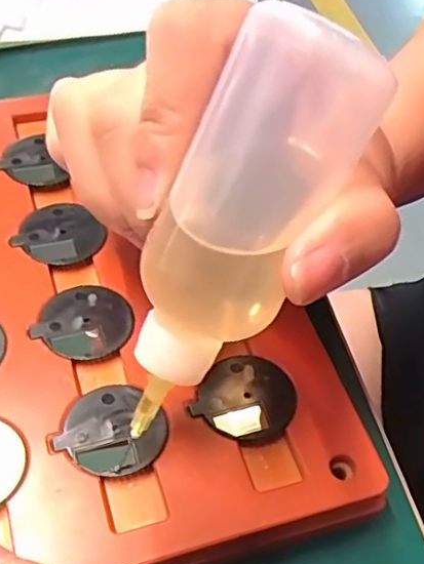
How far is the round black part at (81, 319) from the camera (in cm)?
19.7
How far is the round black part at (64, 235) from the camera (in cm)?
21.6
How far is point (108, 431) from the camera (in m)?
0.173
